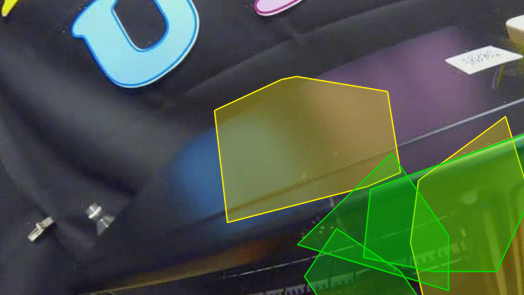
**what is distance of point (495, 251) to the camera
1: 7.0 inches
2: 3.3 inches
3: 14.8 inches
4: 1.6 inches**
2

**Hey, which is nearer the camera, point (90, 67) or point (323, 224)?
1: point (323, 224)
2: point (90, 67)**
1

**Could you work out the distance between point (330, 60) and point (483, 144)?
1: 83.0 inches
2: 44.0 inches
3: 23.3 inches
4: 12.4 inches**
3

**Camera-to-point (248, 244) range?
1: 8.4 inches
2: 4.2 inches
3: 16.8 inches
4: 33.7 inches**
2

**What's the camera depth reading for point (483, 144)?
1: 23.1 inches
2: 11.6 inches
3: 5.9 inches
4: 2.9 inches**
4

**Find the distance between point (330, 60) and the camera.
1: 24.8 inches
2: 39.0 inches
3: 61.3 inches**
1

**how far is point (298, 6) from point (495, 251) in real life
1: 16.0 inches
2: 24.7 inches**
2

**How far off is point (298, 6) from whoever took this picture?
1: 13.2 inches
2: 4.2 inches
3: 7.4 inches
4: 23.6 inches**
4

